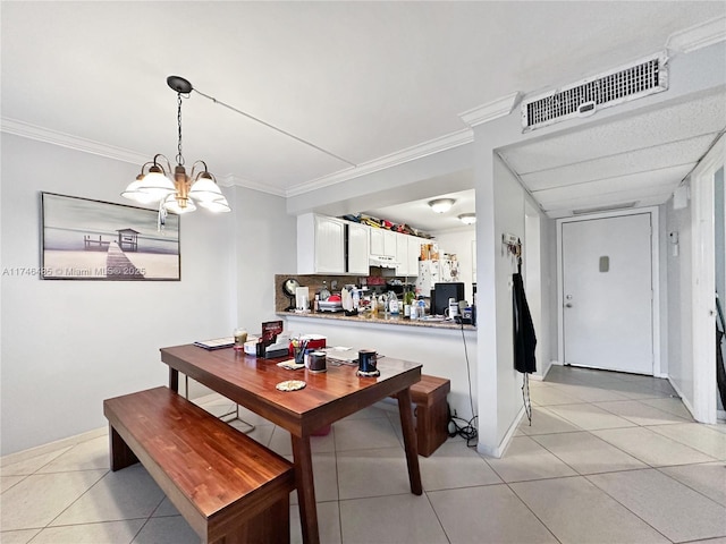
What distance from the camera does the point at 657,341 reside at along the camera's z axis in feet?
12.3

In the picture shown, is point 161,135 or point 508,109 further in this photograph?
point 161,135

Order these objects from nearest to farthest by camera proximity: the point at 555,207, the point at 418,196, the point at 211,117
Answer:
the point at 211,117, the point at 418,196, the point at 555,207

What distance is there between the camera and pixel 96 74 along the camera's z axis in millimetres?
1698

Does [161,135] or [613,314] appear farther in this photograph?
[613,314]

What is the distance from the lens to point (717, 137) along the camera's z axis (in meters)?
1.97

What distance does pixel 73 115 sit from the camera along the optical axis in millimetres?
2102

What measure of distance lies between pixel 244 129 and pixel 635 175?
3.25m

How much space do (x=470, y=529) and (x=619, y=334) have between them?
12.4 ft

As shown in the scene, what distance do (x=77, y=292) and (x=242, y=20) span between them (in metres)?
2.43

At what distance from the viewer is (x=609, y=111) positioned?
1.69 meters

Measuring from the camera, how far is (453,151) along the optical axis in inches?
96.0

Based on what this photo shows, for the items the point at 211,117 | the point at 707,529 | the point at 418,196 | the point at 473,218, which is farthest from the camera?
the point at 473,218

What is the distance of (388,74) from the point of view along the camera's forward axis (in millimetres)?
1721

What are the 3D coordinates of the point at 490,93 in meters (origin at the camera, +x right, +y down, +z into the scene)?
(0.79, -1.11, 1.91)

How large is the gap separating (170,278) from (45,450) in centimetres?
153

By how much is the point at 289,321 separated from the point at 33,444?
7.50ft

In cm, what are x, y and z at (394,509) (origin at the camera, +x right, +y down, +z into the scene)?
(17, 129, 166)

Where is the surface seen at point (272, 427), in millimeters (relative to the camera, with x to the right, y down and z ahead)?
(-772, 1336, 2625)

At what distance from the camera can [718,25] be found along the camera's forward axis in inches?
54.3

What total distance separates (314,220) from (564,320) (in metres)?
3.76

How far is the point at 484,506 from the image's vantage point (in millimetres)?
1675

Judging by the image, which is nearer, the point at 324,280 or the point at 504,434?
the point at 504,434
